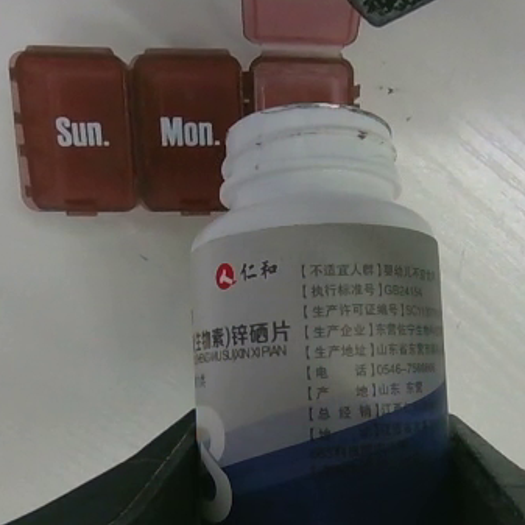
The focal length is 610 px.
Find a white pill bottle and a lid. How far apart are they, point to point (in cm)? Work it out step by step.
White pill bottle: at (318, 341), depth ≈ 10.0 cm
Lid: at (69, 92), depth ≈ 14.9 cm
Gap in the image plane ≈ 8.8 cm
Depth gap = 14.9 - 10.0 = 4.9 cm
Straight-line distance = √(gap in the image plane² + depth gap²) = √(8.8² + 4.9²) = 10.1 cm
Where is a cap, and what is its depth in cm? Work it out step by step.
Pixel: (186, 89)
Edges: (186, 50), (186, 212)
Span in the image = 212 - 50 = 162 px
True span ≈ 4.0 cm
Distance = focal length · true span / span in the image = 610 · 4.0 / 162 = 15.1 cm
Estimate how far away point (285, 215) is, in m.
0.103
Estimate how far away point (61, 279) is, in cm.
17.9
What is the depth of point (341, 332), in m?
0.100
